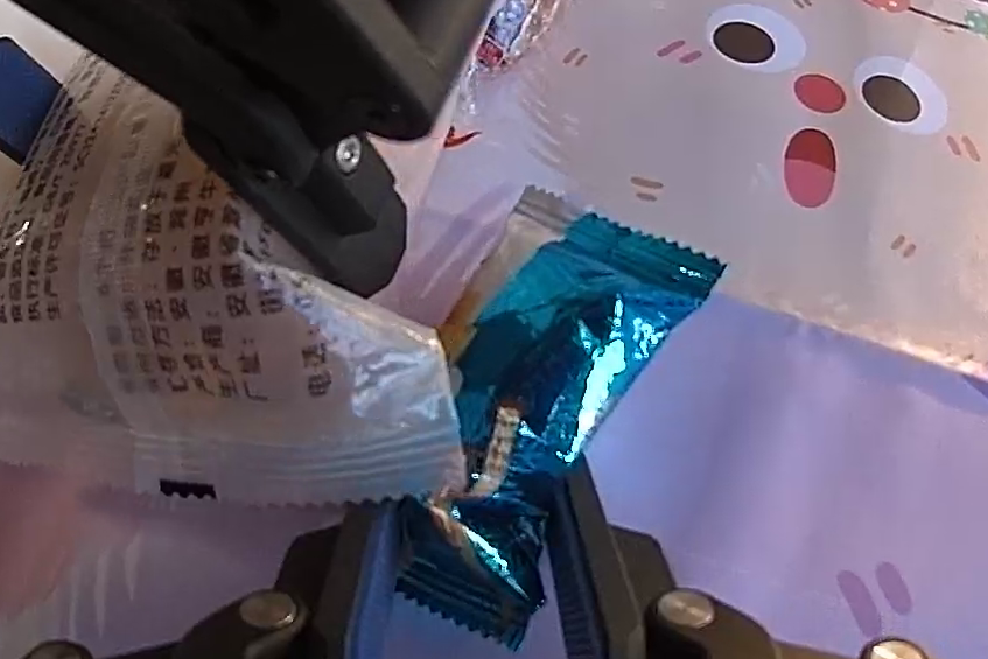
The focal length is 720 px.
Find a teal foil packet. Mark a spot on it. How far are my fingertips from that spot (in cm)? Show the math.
Where the fingertips would meet: pixel (478, 485), depth ≈ 12.9 cm
Teal foil packet: pixel (569, 308), depth ≈ 11.1 cm
Ahead = object depth - fingertip depth = 11.1 - 12.9 = -1.8 cm
Right of the fingertips ≈ 1.4 cm
Down from the fingertips ≈ -3.3 cm
Total distance = sqrt(ahead^2 + right^2 + down^2) = sqrt((-1.8)^2 + 1.4^2 + (-3.3)^2) = 4.0 cm
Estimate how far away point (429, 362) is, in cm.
10.0
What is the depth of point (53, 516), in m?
0.141
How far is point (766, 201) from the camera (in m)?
0.157
